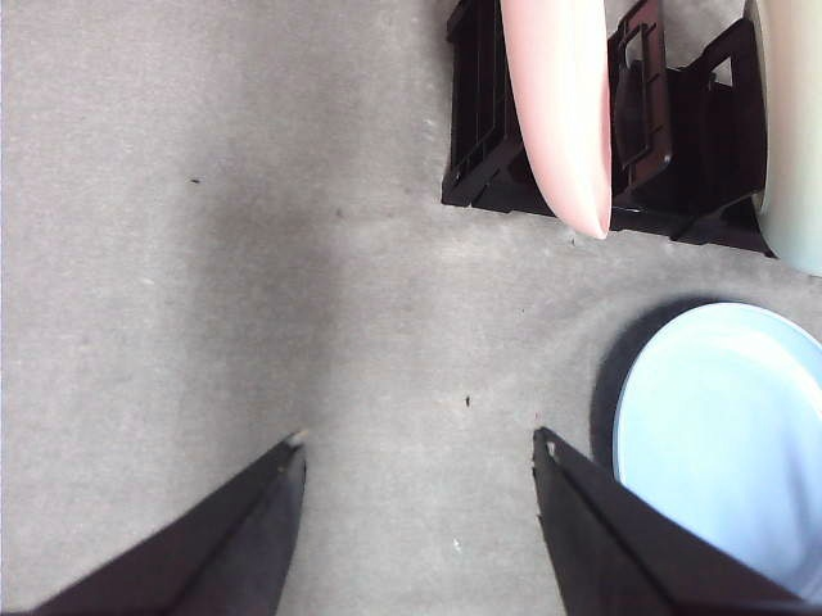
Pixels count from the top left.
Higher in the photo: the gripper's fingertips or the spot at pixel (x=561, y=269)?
the spot at pixel (x=561, y=269)
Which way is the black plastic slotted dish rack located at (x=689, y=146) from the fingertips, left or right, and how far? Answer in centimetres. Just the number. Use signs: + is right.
+17.0
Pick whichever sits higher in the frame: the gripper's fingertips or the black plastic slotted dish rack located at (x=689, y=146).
the black plastic slotted dish rack located at (x=689, y=146)
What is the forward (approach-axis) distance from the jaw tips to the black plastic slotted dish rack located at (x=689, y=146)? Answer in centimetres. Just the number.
28.1
